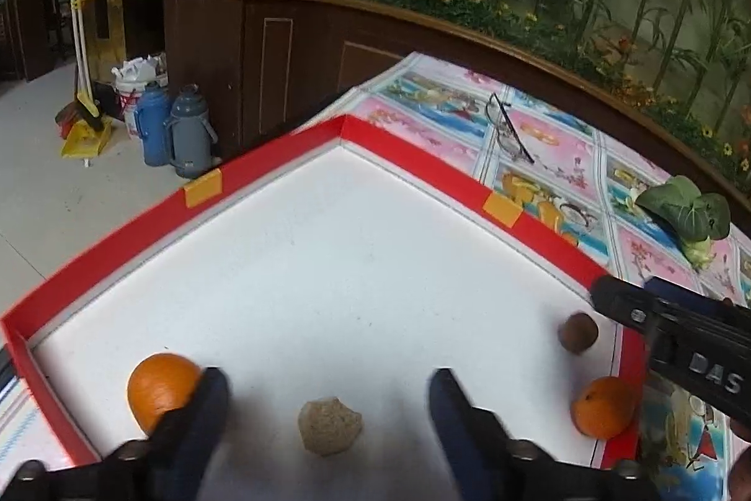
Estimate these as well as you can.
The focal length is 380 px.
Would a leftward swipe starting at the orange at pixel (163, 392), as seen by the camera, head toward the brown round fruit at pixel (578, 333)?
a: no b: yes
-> a
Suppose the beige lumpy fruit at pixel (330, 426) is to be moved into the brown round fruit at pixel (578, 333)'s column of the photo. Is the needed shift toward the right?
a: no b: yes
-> b
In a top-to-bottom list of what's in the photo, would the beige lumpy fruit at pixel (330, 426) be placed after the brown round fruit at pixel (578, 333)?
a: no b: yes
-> b
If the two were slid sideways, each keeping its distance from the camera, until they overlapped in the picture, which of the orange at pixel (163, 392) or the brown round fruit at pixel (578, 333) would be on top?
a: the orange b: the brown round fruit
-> a
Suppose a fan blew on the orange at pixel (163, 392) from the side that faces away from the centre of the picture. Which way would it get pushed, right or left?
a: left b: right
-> b
